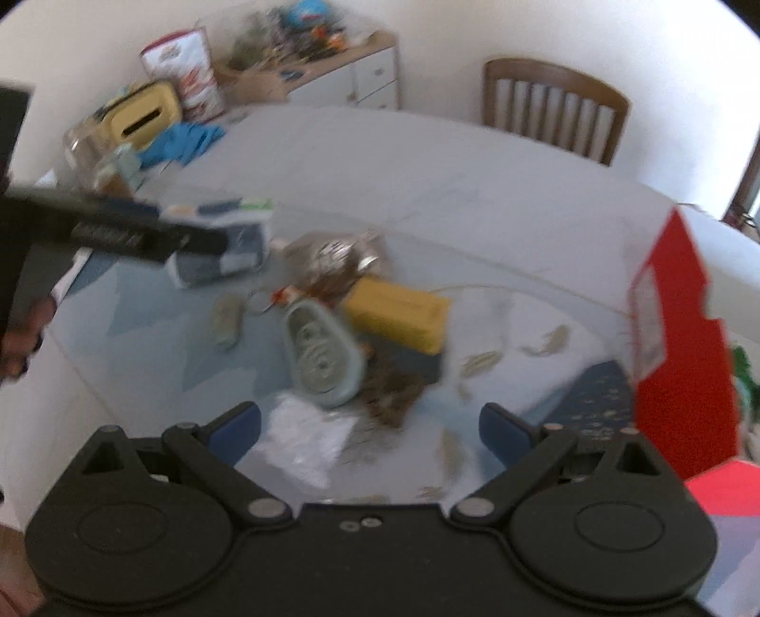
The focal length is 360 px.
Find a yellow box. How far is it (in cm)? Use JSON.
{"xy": [410, 318], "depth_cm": 24.3}
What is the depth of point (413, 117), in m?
0.515
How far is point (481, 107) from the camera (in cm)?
100.1
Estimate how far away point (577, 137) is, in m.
0.861
